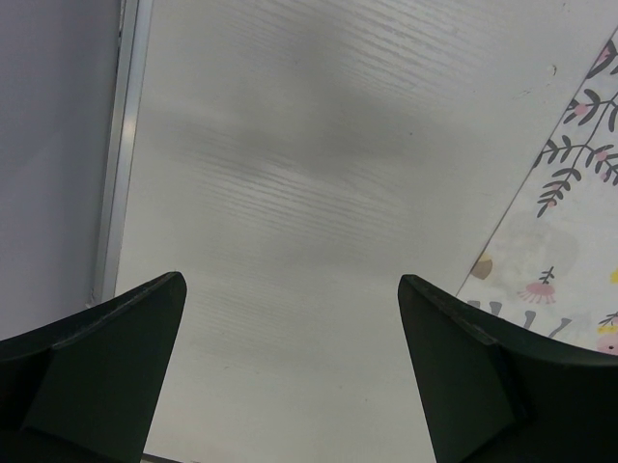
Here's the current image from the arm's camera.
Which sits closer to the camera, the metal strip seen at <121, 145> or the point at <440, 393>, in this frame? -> The point at <440, 393>
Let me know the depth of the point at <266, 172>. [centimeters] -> 21.3cm
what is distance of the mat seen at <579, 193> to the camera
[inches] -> 8.2in
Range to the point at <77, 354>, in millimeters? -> 81mm
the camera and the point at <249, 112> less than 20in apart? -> Yes
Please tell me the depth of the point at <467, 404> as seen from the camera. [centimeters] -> 8.8cm
